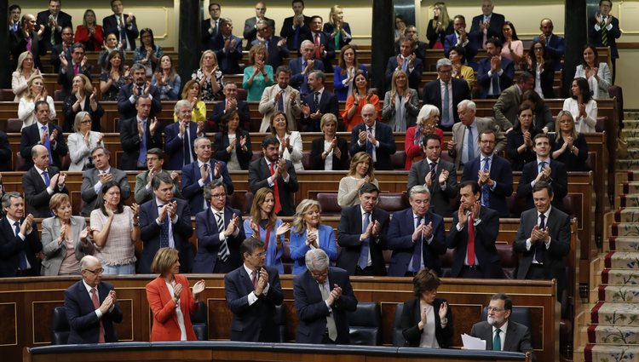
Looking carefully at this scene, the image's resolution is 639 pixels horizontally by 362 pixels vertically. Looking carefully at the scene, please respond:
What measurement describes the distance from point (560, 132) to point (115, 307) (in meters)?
5.29

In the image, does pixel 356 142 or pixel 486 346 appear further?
pixel 356 142

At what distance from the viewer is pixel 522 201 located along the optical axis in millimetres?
18547

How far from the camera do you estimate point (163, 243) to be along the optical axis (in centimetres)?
1670

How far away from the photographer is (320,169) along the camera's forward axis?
19.9m

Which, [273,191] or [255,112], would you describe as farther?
[255,112]

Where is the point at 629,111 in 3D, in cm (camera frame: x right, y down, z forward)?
(321, -72, 2577)

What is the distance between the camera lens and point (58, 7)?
27328 mm

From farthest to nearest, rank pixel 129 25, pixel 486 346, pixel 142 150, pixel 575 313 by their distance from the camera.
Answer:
pixel 129 25
pixel 142 150
pixel 575 313
pixel 486 346

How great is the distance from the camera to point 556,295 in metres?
15.7

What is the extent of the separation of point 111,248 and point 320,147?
353cm

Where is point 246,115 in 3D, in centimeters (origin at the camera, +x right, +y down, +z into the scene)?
(-62, -56, 2131)

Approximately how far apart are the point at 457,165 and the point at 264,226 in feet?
11.2

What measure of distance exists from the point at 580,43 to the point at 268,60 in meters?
3.51

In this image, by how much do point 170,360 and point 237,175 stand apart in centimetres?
619

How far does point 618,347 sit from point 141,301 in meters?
3.48

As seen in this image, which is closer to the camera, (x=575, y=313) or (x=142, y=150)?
(x=575, y=313)

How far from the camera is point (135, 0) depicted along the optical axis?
3137 cm

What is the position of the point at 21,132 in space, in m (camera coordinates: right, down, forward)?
(-2.43, -0.40, 20.27)

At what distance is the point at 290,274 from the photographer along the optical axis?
16109mm

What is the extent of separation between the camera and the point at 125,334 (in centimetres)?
1614

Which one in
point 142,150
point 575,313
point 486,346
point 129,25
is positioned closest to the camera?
point 486,346

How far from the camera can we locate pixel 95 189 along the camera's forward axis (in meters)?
18.2
